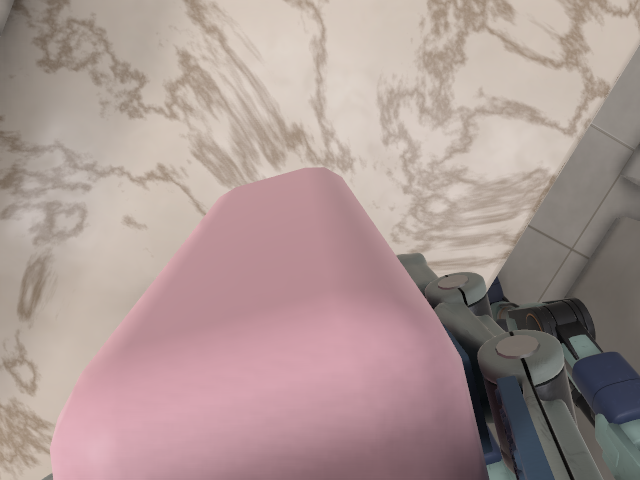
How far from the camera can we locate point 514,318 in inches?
44.92

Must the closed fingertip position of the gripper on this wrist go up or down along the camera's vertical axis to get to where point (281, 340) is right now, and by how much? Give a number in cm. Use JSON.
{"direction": "up", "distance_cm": 1.9}

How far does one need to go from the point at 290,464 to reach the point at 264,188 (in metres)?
0.153

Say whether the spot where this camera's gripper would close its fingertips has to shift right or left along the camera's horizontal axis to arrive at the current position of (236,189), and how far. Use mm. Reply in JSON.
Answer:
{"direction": "left", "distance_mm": 30}

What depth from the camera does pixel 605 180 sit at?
57.35 inches

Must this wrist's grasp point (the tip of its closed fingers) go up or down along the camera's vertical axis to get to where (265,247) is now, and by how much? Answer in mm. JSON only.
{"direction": "up", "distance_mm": 31}

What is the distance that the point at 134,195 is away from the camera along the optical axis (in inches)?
21.52

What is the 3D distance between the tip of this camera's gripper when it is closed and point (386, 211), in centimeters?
41.1

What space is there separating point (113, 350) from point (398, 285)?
47mm

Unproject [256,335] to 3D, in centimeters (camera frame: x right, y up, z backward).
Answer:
(-0.9, -1.4, -7.8)

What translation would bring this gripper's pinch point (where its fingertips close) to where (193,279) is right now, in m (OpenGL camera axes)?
(-0.019, 0.025, 0.056)

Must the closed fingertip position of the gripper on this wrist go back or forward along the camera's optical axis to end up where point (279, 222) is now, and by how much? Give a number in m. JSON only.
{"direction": "back", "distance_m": 0.025}

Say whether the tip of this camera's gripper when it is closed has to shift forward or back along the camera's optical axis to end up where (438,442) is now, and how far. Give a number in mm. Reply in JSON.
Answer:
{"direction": "back", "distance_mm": 93}

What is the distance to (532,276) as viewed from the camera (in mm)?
1510

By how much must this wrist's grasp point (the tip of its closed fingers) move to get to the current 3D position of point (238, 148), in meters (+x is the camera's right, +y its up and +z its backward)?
(-0.074, 0.123, -0.375)

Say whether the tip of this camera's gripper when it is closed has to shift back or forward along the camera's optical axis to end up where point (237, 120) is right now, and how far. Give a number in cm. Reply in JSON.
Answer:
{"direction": "forward", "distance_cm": 36.8}

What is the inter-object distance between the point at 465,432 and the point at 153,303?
0.060m

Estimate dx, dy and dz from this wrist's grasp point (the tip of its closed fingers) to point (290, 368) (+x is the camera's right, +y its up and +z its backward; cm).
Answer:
(0.2, 1.6, 9.4)

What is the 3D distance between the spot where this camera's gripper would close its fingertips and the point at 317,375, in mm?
96

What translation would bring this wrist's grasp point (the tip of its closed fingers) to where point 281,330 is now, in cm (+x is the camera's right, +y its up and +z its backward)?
(0.1, 2.0, 8.9)
